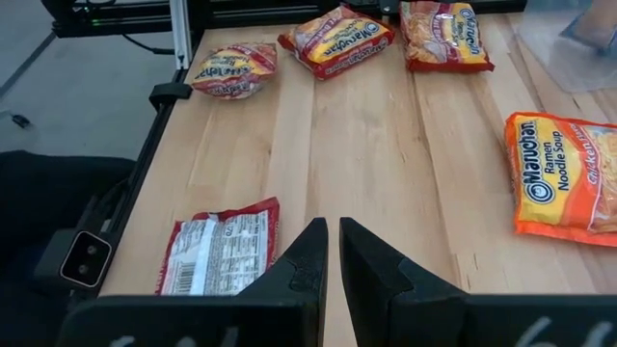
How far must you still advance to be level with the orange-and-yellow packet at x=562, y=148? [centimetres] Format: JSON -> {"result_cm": 19.7}
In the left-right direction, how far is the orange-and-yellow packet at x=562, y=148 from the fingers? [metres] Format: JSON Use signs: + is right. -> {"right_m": 0.239}
